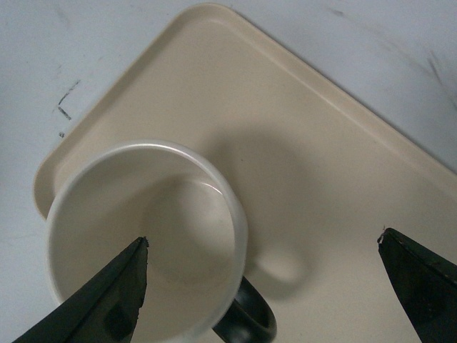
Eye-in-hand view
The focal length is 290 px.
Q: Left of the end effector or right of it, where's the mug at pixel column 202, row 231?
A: Left.
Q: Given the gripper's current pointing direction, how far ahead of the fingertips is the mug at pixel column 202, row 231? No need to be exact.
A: 8 cm.
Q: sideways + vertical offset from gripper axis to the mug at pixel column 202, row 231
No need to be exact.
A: 3 cm to the left; 7 cm down.
